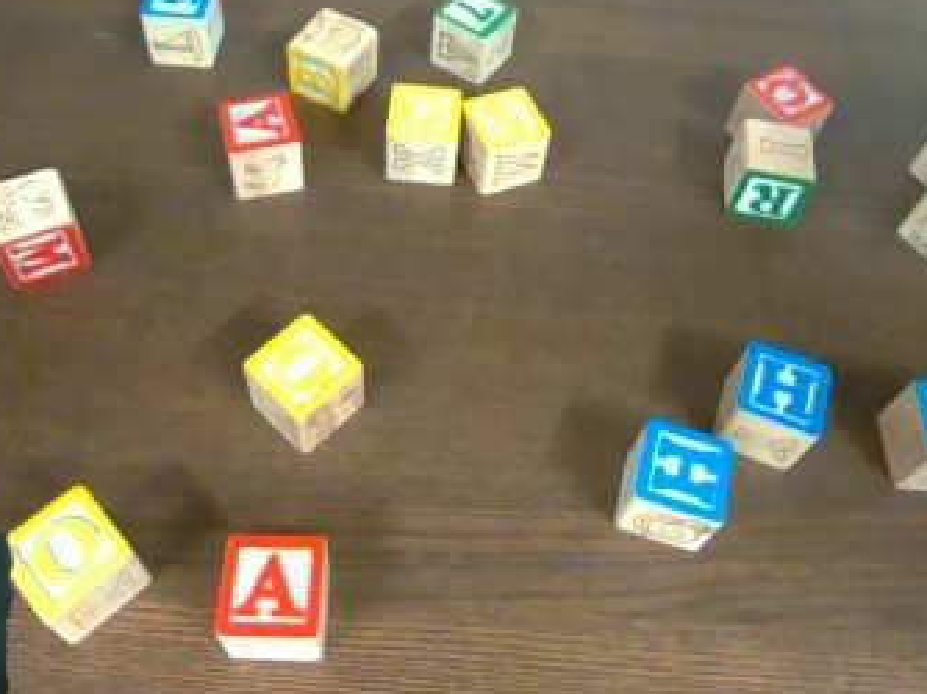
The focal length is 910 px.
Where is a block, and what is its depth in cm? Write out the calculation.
Position in the image: (76, 570)
Endpoints: (36, 517), (109, 615)
Size in the image = sqrt((109 - 36)**2 + (615 - 517)**2) = 122 px
Physical size ~ 3.9 cm
Depth = focal length * physical size / size in the image = 910 * 3.9 / 122 = 29.1 cm
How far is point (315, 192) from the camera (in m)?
0.40
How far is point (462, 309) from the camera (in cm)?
36.9
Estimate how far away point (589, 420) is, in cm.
34.3
